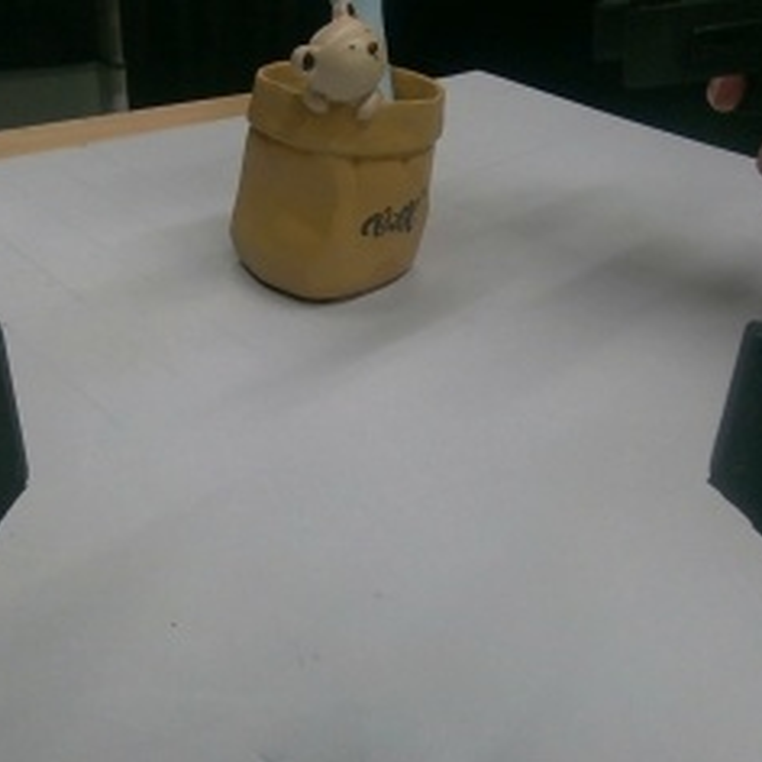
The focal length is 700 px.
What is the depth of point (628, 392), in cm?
25.9
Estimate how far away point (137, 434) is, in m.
0.212
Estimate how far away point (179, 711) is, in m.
0.145
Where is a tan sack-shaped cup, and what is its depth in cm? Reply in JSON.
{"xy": [330, 211], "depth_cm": 26.1}
